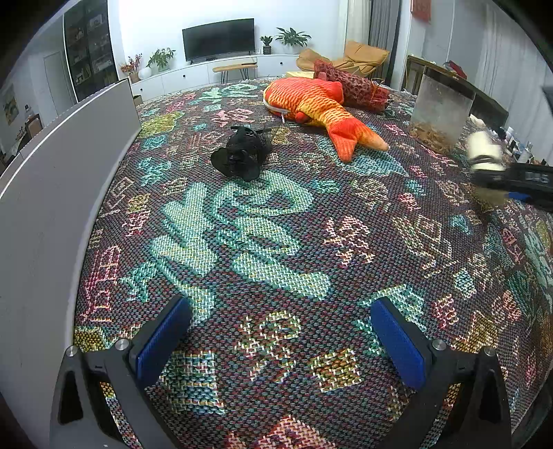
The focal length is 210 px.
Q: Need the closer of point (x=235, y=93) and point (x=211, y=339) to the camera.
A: point (x=211, y=339)
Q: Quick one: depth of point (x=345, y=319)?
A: 10.4 cm
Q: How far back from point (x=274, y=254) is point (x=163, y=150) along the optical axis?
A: 8.0 cm
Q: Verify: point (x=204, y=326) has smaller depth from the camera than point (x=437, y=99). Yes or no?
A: yes
